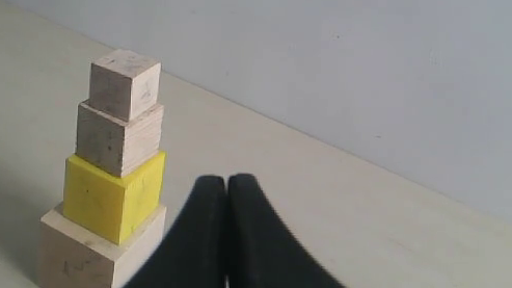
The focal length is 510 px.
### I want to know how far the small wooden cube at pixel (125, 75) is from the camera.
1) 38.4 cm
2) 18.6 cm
1)

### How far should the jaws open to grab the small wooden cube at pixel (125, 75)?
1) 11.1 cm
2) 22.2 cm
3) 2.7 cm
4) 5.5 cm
4)

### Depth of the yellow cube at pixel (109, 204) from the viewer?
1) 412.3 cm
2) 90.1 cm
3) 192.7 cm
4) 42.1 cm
4)

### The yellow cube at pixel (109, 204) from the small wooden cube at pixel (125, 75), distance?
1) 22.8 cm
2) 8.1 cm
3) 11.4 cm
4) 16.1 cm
3)

